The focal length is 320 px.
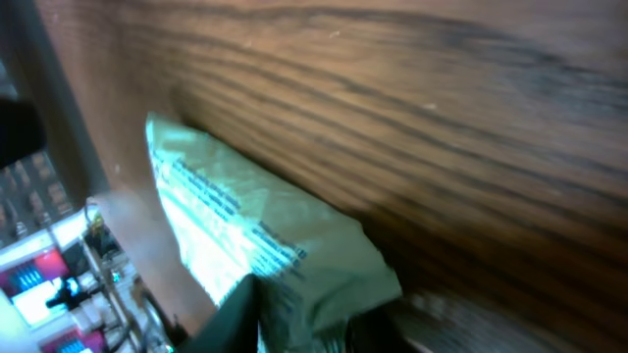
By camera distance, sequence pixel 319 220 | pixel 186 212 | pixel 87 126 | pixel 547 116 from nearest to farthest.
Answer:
pixel 547 116 → pixel 319 220 → pixel 186 212 → pixel 87 126

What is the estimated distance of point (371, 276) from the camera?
0.244 feet

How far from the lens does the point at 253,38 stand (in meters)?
0.089

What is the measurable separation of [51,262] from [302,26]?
3055 mm

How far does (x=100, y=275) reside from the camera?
2.340 meters

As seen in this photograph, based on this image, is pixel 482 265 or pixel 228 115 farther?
pixel 228 115

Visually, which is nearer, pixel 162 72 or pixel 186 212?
pixel 186 212

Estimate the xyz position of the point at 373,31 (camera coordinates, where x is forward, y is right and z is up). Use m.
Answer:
(0.062, 0.012, 0.028)

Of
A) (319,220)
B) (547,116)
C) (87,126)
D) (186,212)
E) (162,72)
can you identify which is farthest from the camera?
(87,126)

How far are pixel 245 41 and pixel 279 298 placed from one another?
0.233ft

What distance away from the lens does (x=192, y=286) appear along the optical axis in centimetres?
25.5

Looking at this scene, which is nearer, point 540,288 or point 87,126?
point 540,288

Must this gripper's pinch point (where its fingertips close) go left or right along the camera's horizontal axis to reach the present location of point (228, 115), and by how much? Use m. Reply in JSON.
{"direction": "left", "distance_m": 0.030}

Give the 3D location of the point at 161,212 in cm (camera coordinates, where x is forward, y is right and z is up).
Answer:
(24.1, -11.4, -2.8)

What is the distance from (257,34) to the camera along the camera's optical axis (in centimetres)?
8.7

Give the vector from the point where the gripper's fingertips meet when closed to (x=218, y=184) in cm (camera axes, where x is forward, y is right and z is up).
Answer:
(0.6, -2.9, 3.2)

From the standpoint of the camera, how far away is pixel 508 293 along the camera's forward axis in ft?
0.202

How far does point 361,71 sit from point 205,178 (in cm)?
6.3

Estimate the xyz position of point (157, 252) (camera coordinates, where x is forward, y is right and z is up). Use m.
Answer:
(0.310, -0.151, -0.076)

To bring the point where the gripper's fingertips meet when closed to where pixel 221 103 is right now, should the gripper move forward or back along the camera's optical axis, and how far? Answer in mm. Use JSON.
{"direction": "forward", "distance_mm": 20}

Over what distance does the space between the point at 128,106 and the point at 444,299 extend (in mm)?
208

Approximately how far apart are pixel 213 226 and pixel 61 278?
2.954 m

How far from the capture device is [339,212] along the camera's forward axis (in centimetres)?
8.9

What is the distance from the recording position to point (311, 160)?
90 millimetres

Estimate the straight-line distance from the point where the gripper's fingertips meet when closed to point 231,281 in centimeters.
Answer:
2.7

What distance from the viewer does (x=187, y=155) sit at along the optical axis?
11.4cm

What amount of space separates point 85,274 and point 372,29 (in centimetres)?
296.1
